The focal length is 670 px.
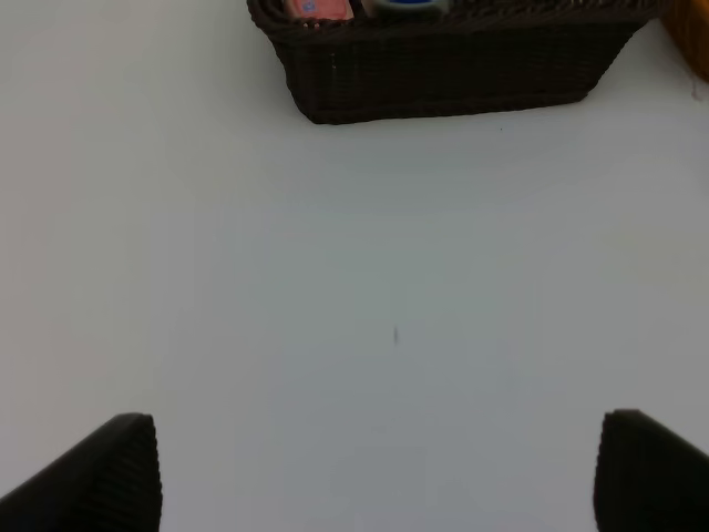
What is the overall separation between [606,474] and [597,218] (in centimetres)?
38.6

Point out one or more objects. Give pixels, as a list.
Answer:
- pink bottle [322,8]

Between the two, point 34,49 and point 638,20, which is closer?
point 638,20

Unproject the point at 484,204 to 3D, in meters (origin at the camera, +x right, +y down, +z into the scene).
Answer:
(0.089, -0.047, 0.480)

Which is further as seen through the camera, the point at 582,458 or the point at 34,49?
the point at 34,49

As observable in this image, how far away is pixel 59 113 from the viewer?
0.512 m

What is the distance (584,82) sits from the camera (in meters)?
0.516

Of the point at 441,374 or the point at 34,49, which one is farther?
the point at 34,49

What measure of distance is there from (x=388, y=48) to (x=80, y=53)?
269 mm

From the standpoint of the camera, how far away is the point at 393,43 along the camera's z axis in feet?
1.474

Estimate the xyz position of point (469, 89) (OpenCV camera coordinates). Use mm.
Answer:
(81, -135, 503)

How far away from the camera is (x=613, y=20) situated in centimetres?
44.7

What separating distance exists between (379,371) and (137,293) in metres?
0.160

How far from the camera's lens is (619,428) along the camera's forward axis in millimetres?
112

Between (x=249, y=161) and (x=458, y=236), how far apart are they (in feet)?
0.532

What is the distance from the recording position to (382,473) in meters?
0.363

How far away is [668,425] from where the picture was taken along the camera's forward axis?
387 millimetres

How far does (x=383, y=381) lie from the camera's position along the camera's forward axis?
39.5 centimetres
